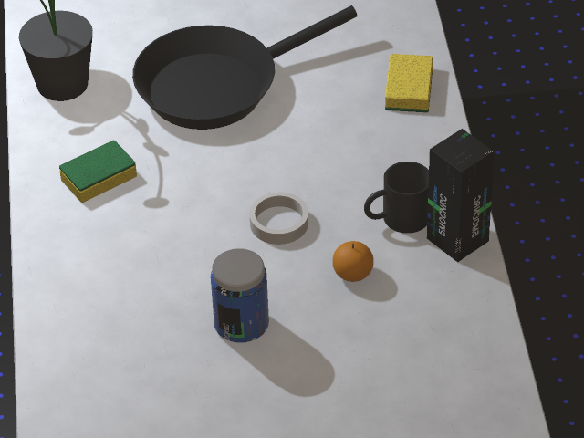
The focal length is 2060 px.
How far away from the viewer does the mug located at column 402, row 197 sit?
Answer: approx. 3.20 m
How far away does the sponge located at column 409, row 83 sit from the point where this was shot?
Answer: approx. 3.46 m
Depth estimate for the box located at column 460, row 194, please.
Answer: approx. 3.10 m
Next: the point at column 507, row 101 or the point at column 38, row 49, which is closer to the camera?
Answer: the point at column 38, row 49
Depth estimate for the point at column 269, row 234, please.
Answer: approx. 3.23 m
